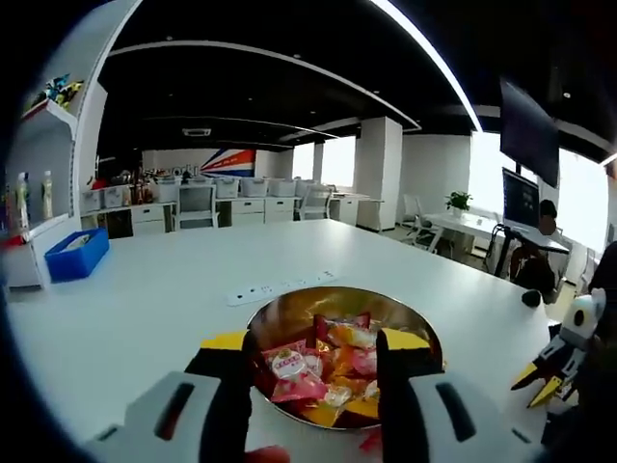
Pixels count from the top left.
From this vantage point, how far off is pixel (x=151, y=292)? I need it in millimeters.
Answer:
About 322 millimeters.
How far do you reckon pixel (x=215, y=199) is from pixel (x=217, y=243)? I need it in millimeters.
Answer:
Roughly 1530 millimeters.
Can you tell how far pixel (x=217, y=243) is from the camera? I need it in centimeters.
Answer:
Somewhere near 66.9 centimeters.
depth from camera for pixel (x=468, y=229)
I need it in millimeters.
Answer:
The camera is 1641 millimeters from pixel (x=468, y=229).
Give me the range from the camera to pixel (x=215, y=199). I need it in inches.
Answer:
The camera is 77.1 inches from pixel (x=215, y=199).
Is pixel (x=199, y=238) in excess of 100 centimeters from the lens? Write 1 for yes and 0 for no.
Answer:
0
